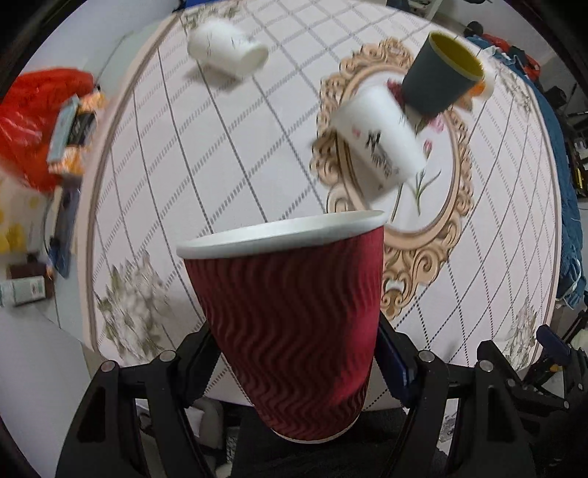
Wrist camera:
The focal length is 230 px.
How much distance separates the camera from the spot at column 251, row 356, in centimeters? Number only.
7.0
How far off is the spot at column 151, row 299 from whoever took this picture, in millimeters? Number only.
227
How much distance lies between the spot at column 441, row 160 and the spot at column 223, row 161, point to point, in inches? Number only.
10.0
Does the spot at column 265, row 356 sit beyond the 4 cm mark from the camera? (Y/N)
Y.
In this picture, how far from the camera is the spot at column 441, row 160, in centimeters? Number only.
21.6
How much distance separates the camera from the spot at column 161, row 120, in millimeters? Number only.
220
